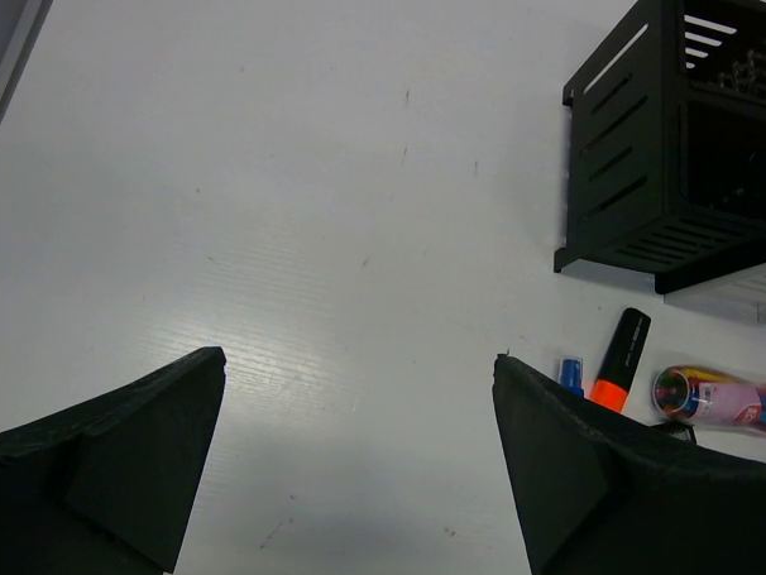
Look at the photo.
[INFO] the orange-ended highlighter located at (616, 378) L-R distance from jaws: right 198 millimetres
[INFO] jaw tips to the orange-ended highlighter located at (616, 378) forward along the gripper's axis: 128 millimetres
